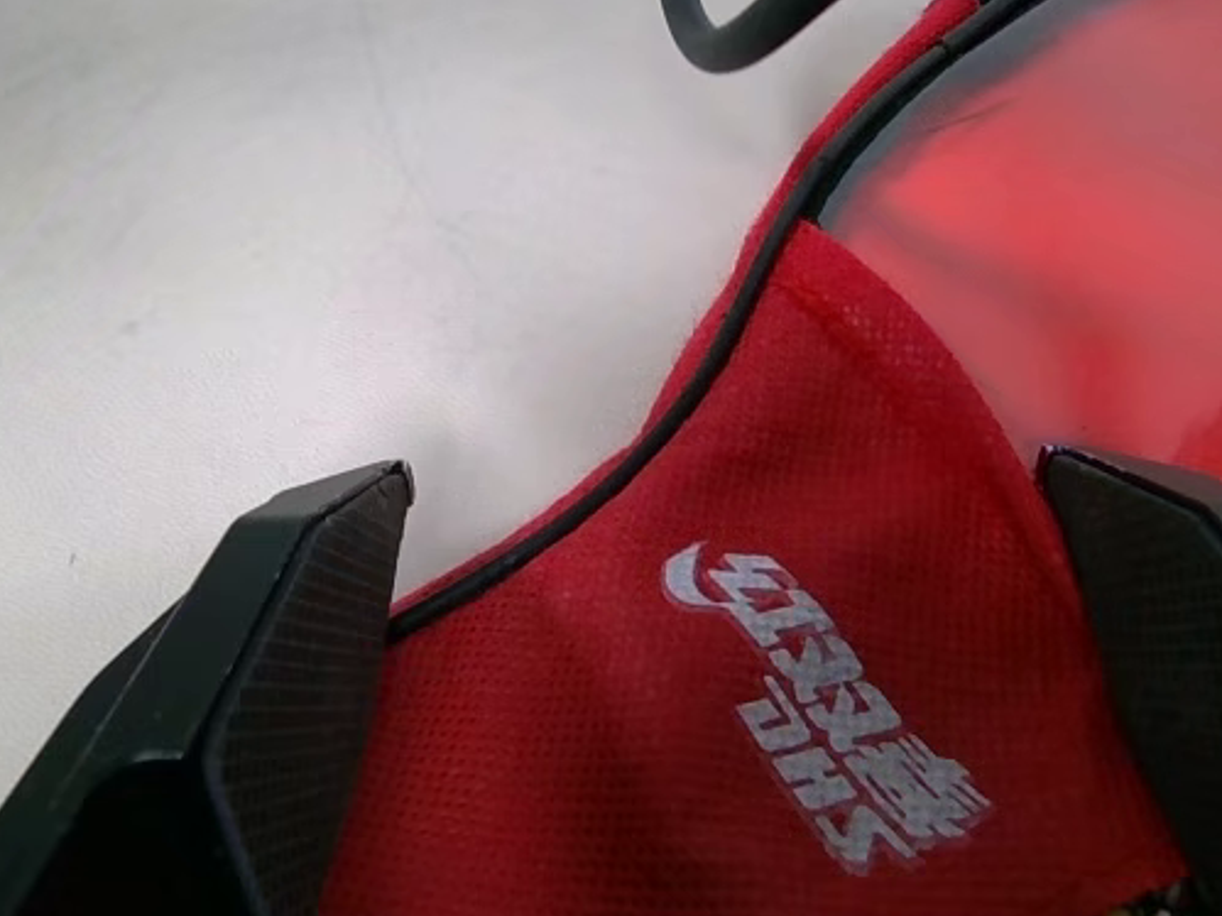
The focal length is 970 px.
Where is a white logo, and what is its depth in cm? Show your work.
Location: (868, 784)
Endpoints: (760, 747), (859, 660)
Apparent size = √((859 - 760)² + (747 - 660)²) = 132 px
Actual size ≈ 1.3 cm
Depth = focal length × actual size / apparent size = 970 × 1.3 / 132 = 9.6 cm
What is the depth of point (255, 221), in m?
0.136
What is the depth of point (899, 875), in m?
0.084
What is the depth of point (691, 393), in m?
0.107
